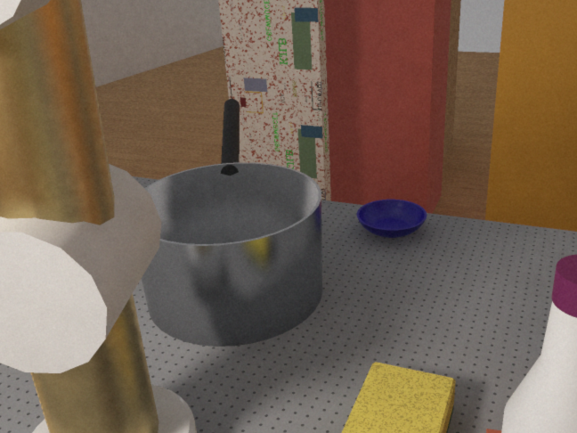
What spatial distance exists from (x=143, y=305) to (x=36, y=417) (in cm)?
17.5

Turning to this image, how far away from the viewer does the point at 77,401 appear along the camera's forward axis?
41.7 cm

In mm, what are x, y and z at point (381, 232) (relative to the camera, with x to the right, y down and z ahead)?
(114, 19, 779)

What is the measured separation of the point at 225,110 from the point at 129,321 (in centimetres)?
48.8

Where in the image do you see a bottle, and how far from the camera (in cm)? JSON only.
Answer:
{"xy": [570, 388], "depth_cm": 29.9}

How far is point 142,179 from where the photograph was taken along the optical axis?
1025 mm

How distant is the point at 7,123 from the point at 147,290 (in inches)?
13.29

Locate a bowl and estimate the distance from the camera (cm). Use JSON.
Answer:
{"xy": [391, 217], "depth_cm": 84.1}

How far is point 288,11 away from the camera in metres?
1.755

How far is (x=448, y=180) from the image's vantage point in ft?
8.985

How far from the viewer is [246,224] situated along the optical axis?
78.1 cm

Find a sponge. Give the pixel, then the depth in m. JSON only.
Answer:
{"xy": [395, 429], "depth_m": 0.472}

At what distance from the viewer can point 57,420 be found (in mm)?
430

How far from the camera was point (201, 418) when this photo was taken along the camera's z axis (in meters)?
0.541

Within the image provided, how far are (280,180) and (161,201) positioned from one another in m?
0.138

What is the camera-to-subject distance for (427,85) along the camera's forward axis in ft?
6.977

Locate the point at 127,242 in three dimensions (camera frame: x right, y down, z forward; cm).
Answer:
(-10.0, 1.6, 39.9)

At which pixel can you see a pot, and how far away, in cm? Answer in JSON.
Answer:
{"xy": [236, 273], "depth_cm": 58.9}
